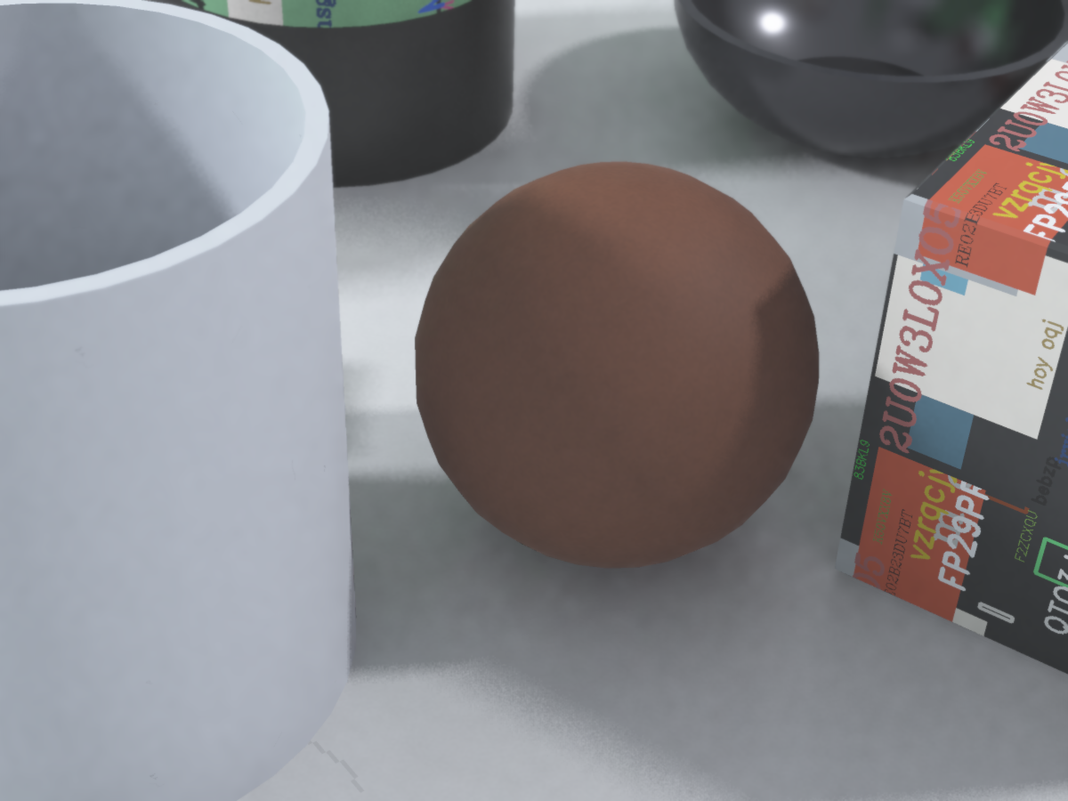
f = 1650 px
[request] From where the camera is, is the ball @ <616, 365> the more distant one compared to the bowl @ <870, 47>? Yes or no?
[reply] no
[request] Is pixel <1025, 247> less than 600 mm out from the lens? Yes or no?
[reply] yes
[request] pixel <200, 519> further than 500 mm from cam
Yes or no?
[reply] no
